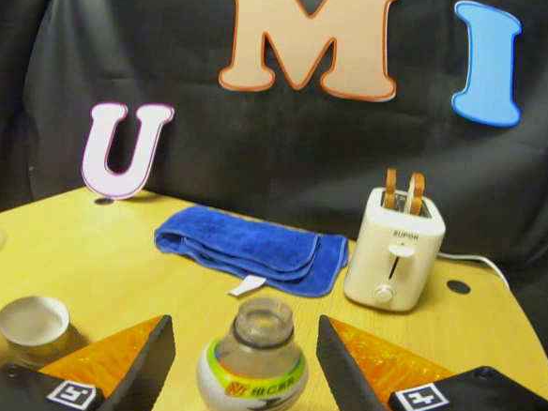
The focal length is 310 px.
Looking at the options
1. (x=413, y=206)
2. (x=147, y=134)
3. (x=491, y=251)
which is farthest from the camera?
(x=147, y=134)

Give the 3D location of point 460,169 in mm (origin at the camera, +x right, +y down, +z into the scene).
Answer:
(387, -79, 535)

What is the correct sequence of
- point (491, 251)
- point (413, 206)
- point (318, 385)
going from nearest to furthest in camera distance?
point (318, 385) < point (413, 206) < point (491, 251)

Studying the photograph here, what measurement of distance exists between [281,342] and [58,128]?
3.509 feet

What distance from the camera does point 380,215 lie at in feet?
1.341

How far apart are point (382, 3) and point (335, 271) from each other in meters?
0.612

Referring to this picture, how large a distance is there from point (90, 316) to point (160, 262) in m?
0.178

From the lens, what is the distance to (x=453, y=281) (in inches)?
20.40

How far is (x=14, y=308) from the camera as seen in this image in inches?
9.28

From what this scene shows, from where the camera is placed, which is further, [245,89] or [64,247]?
[245,89]

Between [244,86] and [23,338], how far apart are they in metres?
0.657

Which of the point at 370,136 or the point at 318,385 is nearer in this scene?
the point at 318,385

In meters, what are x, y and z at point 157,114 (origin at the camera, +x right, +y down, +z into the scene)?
(-0.300, -0.263, 0.704)

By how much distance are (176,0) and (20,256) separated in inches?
29.57

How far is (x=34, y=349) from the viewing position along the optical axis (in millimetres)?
202

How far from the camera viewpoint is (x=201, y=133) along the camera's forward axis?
0.698 m

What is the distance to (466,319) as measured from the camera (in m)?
0.399

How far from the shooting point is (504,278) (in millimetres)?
516

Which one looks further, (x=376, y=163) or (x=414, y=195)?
(x=376, y=163)

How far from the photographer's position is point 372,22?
48.0 centimetres

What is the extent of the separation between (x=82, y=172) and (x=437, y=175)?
3.345ft

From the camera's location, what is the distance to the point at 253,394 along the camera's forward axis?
126 mm

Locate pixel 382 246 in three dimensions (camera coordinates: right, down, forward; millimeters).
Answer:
(152, 66, 401)
